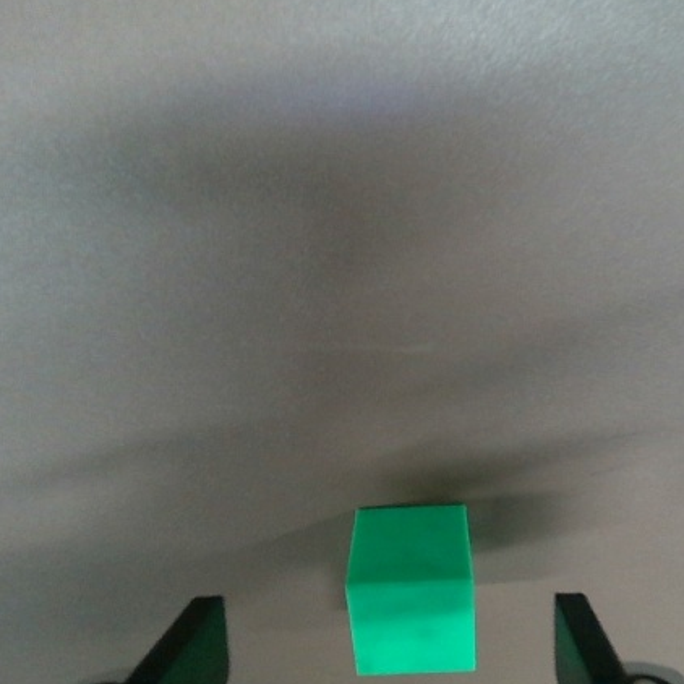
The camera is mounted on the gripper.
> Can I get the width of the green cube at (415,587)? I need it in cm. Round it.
Around 3 centimetres across.
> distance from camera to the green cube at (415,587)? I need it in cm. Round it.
Somewhere near 17 centimetres.
